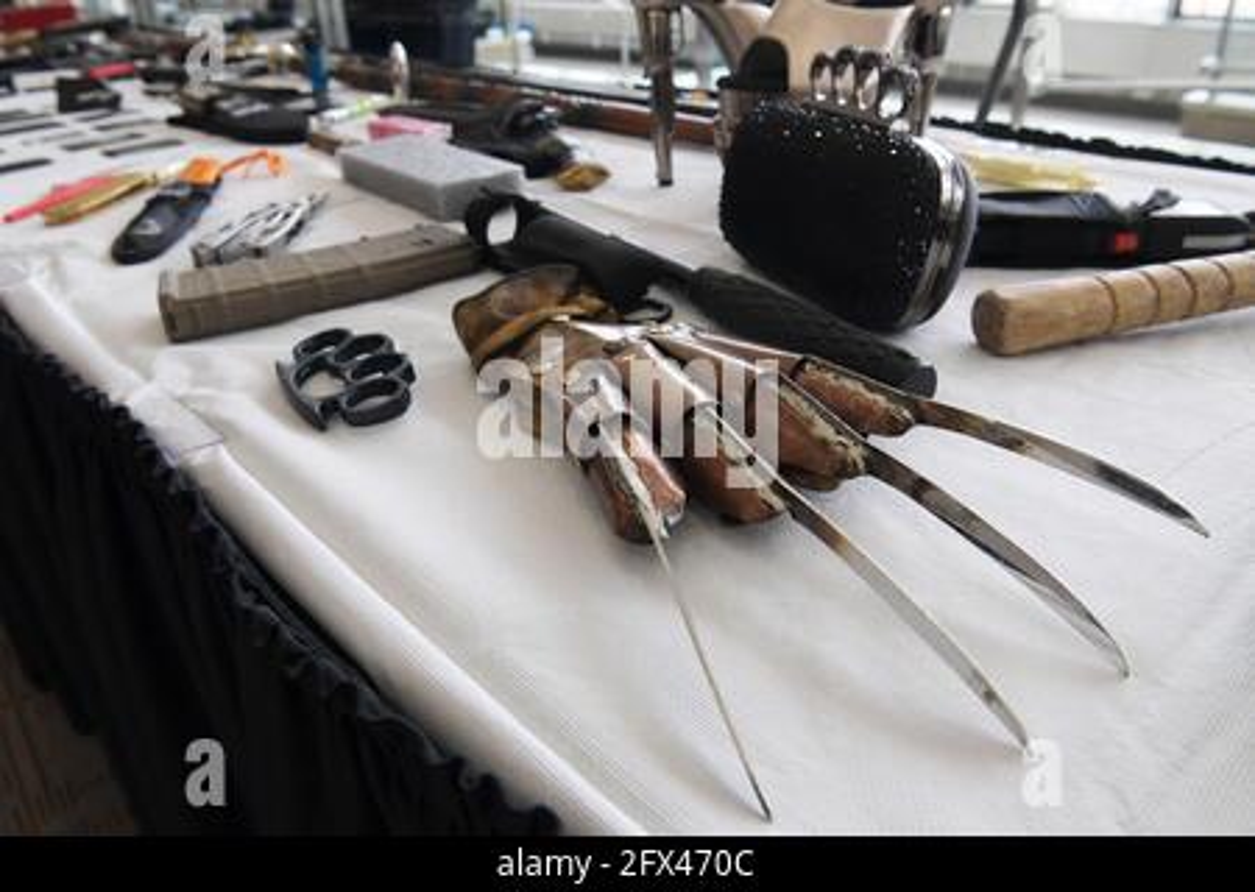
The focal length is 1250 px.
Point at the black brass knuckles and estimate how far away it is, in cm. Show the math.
Position in the image: (352, 372)
Edges: (277, 372), (411, 383)
Apparent span = √((411 − 277)² + (383 − 372)²) = 134 px
True span ≈ 7.6 cm
Distance = focal length × true span ÷ apparent span = 1250 × 7.6 ÷ 134 = 70.9 cm
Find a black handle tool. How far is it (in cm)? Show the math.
Position in the image: (701, 288)
Edges: (467, 210), (935, 377)
Apparent span = √((935 − 467)² + (377 − 210)²) = 497 px
True span ≈ 29.7 cm
Distance = focal length × true span ÷ apparent span = 1250 × 29.7 ÷ 497 = 74.7 cm
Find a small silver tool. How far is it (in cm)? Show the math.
Position in the image: (257, 232)
Edges: (193, 260), (324, 199)
Apparent span = √((324 − 193)² + (260 − 199)²) = 145 px
True span ≈ 10.8 cm
Distance = focal length × true span ÷ apparent span = 1250 × 10.8 ÷ 145 = 93.1 cm
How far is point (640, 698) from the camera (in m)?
0.51
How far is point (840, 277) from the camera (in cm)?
75.9
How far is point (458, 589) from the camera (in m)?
0.56
